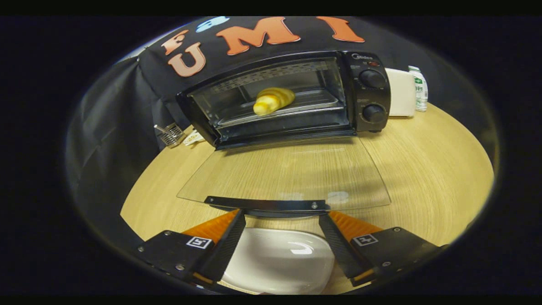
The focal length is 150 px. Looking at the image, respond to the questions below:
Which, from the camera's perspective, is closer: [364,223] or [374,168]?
[364,223]

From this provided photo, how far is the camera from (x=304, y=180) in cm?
20.7

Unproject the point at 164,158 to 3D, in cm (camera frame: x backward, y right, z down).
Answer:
(-54.6, -47.9, 1.9)

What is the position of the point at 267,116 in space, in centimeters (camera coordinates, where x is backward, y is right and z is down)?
(-26.9, -0.8, -7.7)

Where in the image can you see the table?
(431, 165)

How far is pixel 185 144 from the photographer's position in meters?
0.555

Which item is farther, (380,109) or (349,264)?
(380,109)

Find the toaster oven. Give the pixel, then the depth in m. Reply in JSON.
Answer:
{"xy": [286, 96], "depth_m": 0.260}

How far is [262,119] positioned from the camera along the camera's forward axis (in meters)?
0.274

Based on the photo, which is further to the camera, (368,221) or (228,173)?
(228,173)

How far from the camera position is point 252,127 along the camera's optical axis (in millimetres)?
303

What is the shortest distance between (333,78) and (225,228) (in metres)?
0.283

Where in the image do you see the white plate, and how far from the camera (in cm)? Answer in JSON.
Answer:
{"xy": [277, 265], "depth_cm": 11.2}

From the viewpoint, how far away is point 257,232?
15.4 centimetres

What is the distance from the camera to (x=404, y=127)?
0.716ft

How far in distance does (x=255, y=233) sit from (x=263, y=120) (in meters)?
0.223

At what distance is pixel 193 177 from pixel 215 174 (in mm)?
70

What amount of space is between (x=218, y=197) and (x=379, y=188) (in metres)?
0.213

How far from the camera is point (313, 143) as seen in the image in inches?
10.69

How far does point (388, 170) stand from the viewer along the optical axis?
0.548 feet
